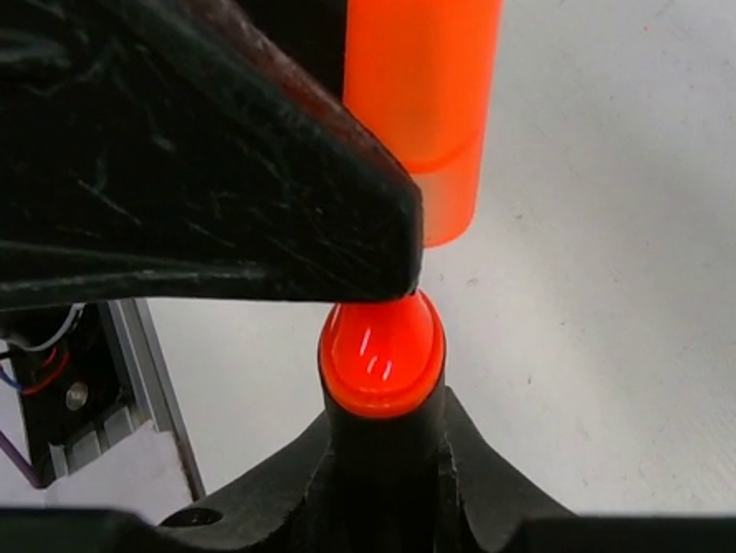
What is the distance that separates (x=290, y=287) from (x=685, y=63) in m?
0.361

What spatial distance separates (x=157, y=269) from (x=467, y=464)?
0.053m

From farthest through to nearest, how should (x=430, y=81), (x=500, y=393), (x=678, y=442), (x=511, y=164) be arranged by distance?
(x=511, y=164) → (x=500, y=393) → (x=678, y=442) → (x=430, y=81)

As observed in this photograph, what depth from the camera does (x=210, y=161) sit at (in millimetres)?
61

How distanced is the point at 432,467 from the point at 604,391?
0.237 meters

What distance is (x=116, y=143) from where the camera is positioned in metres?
0.062

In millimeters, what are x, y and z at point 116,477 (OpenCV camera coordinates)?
(-164, 132, 429)

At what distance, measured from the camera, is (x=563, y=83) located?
38.6 cm

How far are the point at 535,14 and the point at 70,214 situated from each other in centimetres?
40.7

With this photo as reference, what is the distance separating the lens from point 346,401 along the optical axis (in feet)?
0.272

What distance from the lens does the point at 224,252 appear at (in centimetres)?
6.7

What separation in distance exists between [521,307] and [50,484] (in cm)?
34.7

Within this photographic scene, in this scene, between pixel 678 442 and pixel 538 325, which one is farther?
pixel 538 325

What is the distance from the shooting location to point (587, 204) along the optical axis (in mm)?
349

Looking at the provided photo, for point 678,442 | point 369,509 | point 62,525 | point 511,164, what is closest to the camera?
point 62,525

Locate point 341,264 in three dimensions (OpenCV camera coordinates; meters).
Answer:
(-0.002, -0.001, 0.065)

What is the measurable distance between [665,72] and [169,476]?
1.251 feet

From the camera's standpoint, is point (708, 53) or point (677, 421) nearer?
point (677, 421)

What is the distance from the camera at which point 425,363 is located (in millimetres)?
84

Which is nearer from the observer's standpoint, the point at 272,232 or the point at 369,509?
the point at 272,232

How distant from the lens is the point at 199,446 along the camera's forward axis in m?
0.407

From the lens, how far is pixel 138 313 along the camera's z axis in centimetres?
47.7

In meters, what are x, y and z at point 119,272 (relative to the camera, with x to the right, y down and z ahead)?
(-0.025, 0.000, 0.069)
